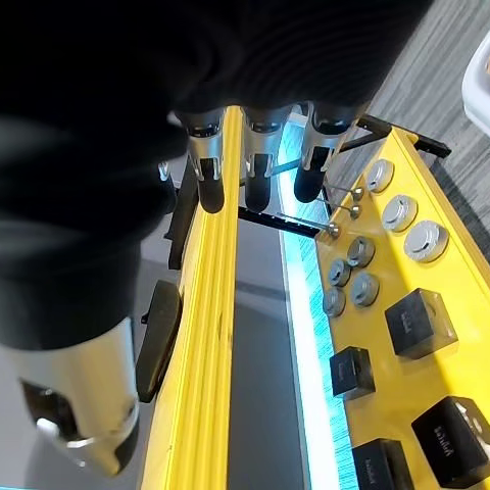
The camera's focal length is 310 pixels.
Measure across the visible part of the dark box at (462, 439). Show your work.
Real size: about 11.4 cm
Opposite edges: (426, 459), (488, 425)
Size in the image = sqrt((488 - 426)^2 + (459 - 425)^2) = 71 px
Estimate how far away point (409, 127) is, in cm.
109.6
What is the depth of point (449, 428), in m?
0.472
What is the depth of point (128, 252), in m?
0.067
